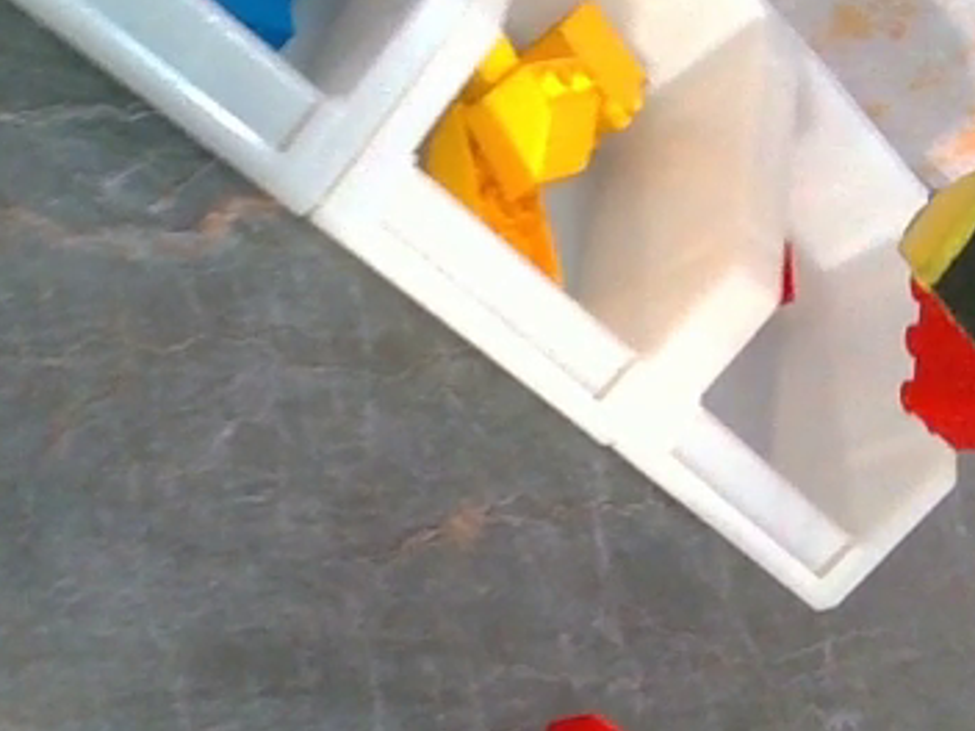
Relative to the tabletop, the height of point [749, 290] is 7.8 centimeters.
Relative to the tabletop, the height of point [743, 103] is 7.2 centimeters.
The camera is 24.1 centimeters above the tabletop.
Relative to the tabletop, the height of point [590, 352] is 4.1 centimeters.
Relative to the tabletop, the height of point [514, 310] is 3.9 centimeters.
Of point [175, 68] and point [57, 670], point [175, 68] is higher.
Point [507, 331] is 3.6 centimeters above the tabletop.
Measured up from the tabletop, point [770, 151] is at 7.9 centimeters.
